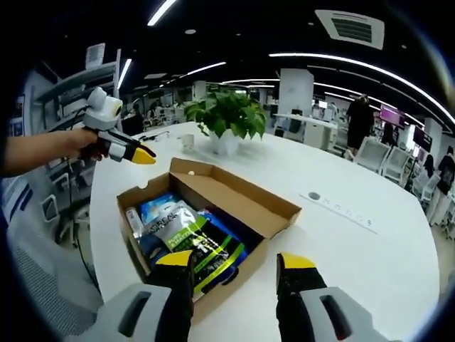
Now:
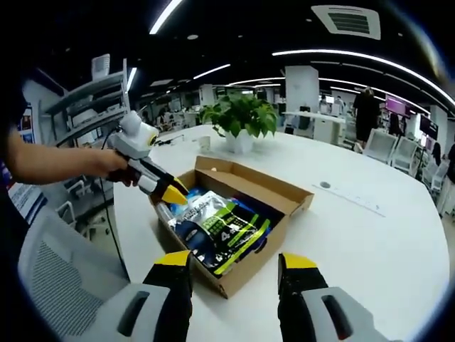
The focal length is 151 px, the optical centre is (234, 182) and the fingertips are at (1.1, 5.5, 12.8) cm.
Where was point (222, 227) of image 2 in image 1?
[189, 247]
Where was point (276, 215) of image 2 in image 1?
[253, 237]
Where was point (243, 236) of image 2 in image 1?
[212, 261]
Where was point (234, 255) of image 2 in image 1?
[199, 284]
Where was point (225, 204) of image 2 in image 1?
[194, 218]
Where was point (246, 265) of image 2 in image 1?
[212, 295]
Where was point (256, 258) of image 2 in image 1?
[224, 289]
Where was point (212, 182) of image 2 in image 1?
[186, 189]
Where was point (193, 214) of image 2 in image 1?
[160, 227]
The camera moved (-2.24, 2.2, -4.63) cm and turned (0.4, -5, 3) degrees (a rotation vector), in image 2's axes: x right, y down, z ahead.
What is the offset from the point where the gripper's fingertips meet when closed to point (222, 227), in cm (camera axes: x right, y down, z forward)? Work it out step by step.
In image 1: (189, 247)
Lens distortion: too large to triangulate
Depth by eye ≈ 24.1 cm
Right of the camera ≈ -2.0 cm
Down from the camera ≈ 7.4 cm
From the fingertips = (right, down, depth) − fingertips = (-2.0, 7.4, 24.1) − (1.1, 5.5, 12.8) = (-3.1, 1.9, 11.3) cm
Would closing now pinch that exact spot? no
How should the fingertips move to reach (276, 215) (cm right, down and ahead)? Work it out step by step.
In image 1: (253, 237)
Lens distortion: small
With the camera's turn undone = (253, 237) rotated by (-0.4, 5, -3) degrees = (270, 238)
Parallax in y = 238 − 215 = 23 px
Pixels from centre = 238 − 182 = 56 px
Depth = (focal length × move down − pixels from centre × move ahead) / parallax = (151 × 2.2 − 56 × (-4.63)) / 23 = (332.2 − (-259.28)) / 23 = 591.48 / 23 = 25.7 cm
Right of the camera ≈ 7.5 cm
Down from the camera ≈ 5.8 cm
From the fingertips = (right, down, depth) − fingertips = (7.5, 5.8, 25.7) − (1.1, 5.5, 12.8) = (6.4, 0.3, 12.9) cm
Would closing now pinch that exact spot? no
